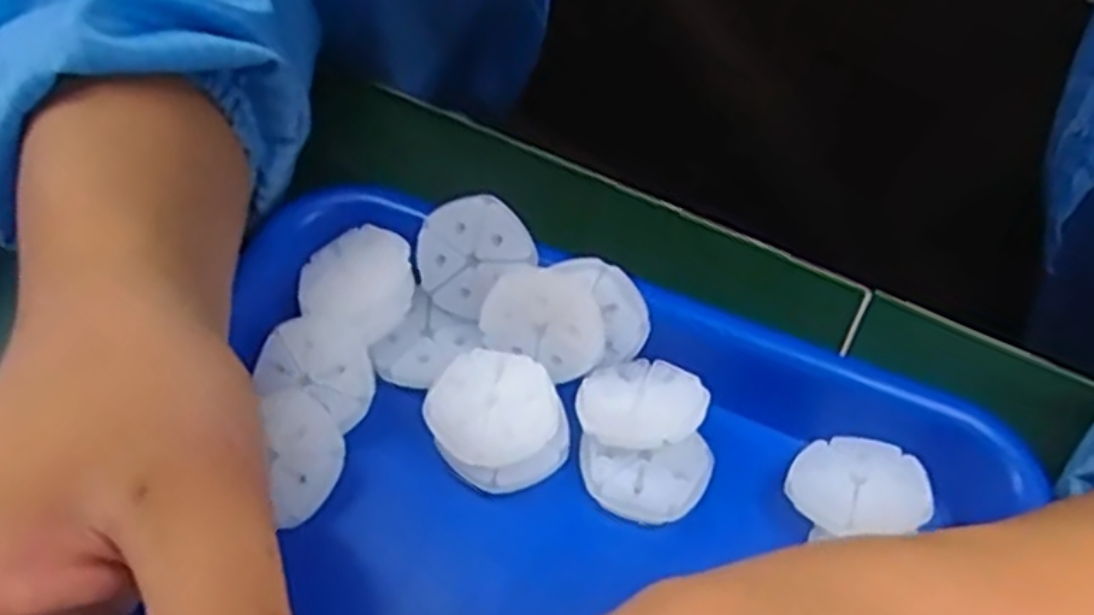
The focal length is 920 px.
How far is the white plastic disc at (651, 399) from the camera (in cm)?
27.7
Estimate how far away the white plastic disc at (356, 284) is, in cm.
29.3
